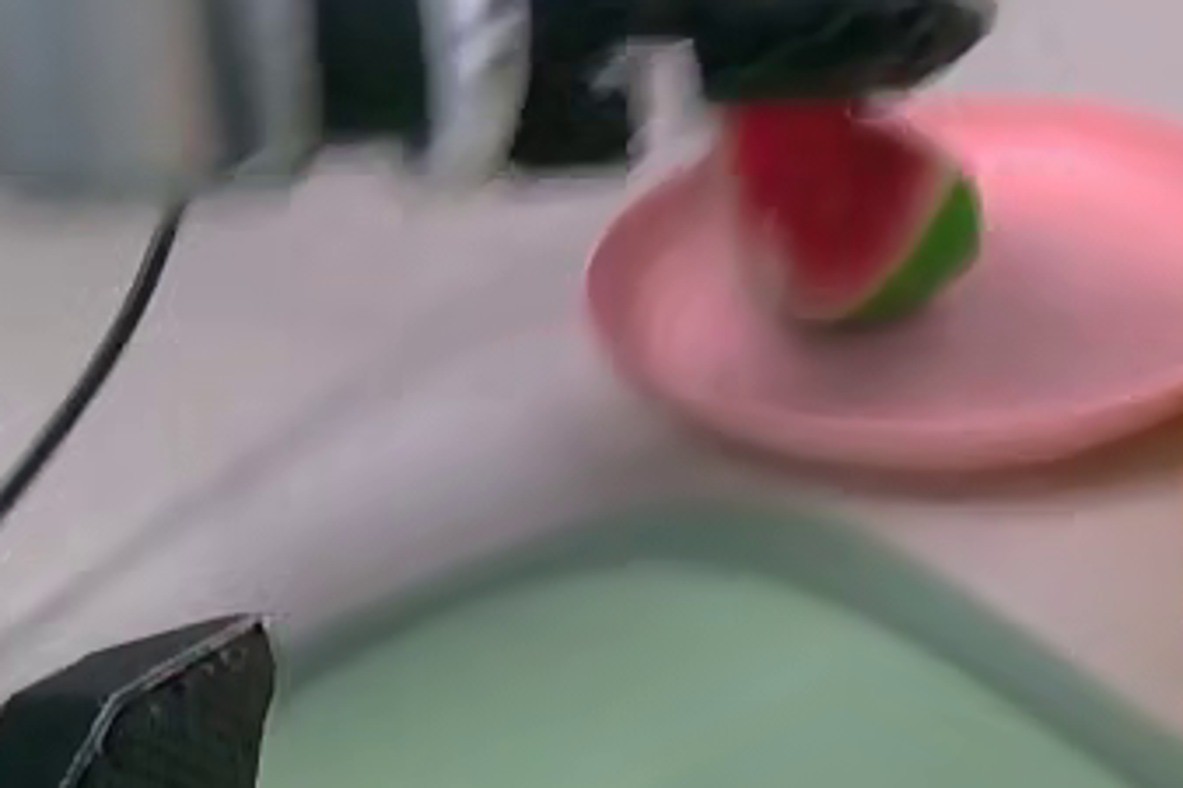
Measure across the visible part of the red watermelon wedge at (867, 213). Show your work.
True span ≈ 6.5 cm
Edge pixels: (740, 213), (981, 213)
Apparent span = 981 - 740 = 241 px
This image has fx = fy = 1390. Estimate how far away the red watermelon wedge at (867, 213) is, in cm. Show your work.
Depth = focal length · true span / apparent span = 1390 · 6.5 / 241 = 37.5 cm
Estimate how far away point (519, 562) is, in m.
0.336
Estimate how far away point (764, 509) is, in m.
0.331
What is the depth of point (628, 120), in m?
0.313
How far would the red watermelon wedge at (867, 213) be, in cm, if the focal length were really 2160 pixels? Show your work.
Depth = focal length · true span / apparent span = 2160 · 6.5 / 241 = 58.3 cm
